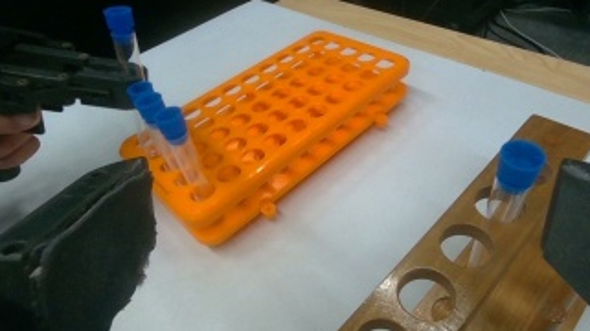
What's the span of the blue cap @ [522, 155] along its longest direction? Roughly is fine.
21 mm.
Which is closest to the camera between the blue cap @ [522, 155] and the orange rack?
The blue cap.
